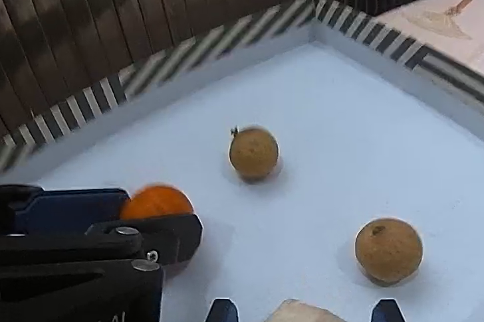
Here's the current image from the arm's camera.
### Which horizontal direction does the orange at (159, 200) take toward the small tan fruit at (252, 152) in this image, right or left?
Right

### Does the tan round fruit at (388, 247) appear to the left or to the right of the orange at (159, 200) in the frame?
Right

### Is the small tan fruit at (252, 152) more than 5 centimeters wide from edge to edge?
No

### Is the tan round fruit at (388, 247) under 5.6 centimeters across?
Yes

